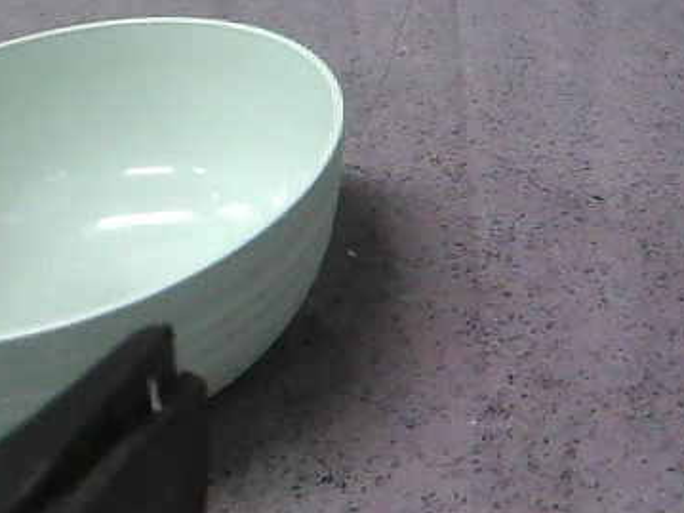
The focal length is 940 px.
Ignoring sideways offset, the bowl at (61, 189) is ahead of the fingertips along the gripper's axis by 27.9 centimeters.
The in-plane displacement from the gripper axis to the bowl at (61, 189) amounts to 16.7 centimeters to the left and 9.9 centimeters down.
